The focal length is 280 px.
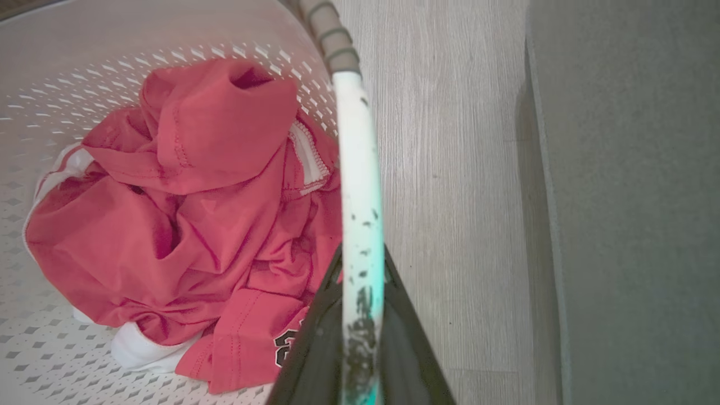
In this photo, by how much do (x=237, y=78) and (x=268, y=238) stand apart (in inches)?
3.65

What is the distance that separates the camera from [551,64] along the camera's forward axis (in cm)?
24.7

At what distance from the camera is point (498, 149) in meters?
0.391

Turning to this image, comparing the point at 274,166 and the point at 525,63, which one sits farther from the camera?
the point at 525,63

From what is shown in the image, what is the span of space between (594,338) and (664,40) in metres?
0.201

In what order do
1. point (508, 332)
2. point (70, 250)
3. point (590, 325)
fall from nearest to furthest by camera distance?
point (70, 250) → point (590, 325) → point (508, 332)

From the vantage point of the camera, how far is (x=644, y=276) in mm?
163

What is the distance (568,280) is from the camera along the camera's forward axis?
0.758 feet

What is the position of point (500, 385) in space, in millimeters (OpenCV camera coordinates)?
(169, 221, 329)

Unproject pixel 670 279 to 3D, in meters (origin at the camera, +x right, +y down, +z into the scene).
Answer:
(0.173, 0.044, 0.148)

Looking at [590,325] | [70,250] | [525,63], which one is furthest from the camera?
[525,63]

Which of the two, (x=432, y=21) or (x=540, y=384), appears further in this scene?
(x=432, y=21)

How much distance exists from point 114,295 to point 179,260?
61mm

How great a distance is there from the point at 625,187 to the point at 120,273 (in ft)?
1.052

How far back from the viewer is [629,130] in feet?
0.560

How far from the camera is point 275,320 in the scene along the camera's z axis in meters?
0.169

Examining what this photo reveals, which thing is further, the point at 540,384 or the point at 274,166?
the point at 540,384

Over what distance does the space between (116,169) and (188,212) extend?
0.175 ft

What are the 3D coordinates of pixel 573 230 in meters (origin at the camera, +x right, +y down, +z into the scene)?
(0.175, 0.024, 0.224)

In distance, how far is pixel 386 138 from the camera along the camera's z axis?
16.73 inches

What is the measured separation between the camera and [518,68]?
0.411m

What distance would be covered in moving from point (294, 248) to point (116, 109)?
0.158 metres

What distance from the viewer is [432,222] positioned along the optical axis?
1.269ft
